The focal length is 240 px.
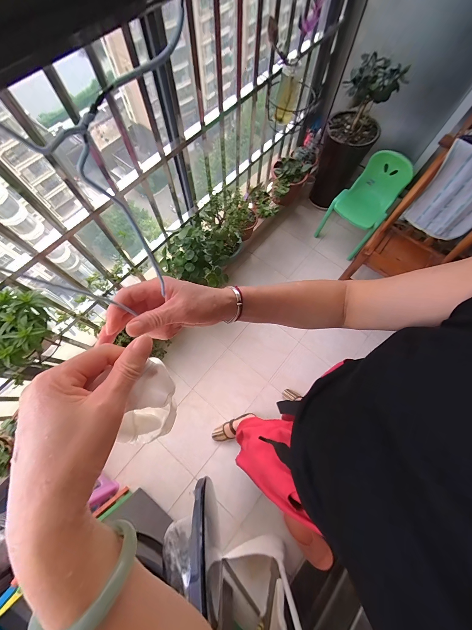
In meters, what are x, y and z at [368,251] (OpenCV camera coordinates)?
(0.690, -0.333, 1.273)

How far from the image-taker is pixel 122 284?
1062 mm

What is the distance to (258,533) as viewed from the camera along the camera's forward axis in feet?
3.676

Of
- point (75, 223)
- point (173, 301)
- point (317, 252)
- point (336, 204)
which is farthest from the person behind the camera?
point (317, 252)

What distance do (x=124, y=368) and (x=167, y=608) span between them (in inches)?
7.59

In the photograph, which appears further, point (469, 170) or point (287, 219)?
point (287, 219)

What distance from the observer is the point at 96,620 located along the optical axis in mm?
139

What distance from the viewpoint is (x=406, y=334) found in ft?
0.918

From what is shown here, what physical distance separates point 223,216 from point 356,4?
965 mm

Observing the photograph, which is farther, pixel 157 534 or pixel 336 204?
pixel 336 204

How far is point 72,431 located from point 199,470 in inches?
49.82

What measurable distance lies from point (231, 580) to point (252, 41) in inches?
83.29

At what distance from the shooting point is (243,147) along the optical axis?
1.186m

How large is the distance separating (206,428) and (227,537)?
44.5 centimetres

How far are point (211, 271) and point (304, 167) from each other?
37.00 inches

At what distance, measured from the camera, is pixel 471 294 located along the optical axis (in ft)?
0.732

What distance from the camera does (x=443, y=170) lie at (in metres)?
1.106

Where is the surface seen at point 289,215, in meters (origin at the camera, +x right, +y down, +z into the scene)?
(0.391, -0.722, 1.772)

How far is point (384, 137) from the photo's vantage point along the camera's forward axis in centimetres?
139.7

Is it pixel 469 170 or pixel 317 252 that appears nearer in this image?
pixel 469 170

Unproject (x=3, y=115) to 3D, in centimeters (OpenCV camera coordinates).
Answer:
(-45.9, -39.3, 48.2)

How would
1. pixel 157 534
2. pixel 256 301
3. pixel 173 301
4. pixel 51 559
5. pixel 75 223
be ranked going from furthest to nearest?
1. pixel 157 534
2. pixel 75 223
3. pixel 256 301
4. pixel 173 301
5. pixel 51 559

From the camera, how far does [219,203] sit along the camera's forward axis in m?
1.175
